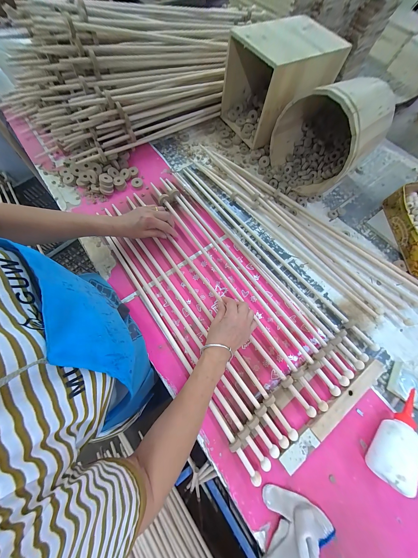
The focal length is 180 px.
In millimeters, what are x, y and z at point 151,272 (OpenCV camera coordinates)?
(-146, -16, 463)

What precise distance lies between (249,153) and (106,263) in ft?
1.900

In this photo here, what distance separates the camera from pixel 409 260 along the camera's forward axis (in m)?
0.475

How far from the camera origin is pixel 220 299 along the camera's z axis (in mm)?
437

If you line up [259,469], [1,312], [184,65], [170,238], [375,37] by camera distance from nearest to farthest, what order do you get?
1. [1,312]
2. [259,469]
3. [170,238]
4. [184,65]
5. [375,37]

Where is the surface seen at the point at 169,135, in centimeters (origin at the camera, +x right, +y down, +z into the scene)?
(-13.6, -49.2, 62.3)

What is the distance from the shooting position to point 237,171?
0.565 meters

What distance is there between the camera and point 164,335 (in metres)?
0.417

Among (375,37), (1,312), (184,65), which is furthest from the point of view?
(375,37)

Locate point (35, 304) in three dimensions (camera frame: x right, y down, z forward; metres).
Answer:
(-0.201, 0.029, 0.209)

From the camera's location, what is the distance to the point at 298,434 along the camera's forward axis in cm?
35.0

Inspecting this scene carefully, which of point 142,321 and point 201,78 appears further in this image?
point 201,78

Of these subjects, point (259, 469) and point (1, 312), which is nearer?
point (1, 312)

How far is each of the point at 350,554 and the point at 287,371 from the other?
0.282 meters

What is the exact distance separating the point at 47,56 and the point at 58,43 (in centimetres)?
4.4

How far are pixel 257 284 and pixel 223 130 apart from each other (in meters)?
0.570

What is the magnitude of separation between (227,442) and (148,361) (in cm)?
22.3

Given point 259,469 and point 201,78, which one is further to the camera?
point 201,78

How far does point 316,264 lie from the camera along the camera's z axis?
49.2 cm

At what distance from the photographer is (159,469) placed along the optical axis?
26.0cm

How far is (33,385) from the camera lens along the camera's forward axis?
6.40 inches

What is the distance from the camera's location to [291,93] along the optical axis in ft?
1.715

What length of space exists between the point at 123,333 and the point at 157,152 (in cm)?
60.8
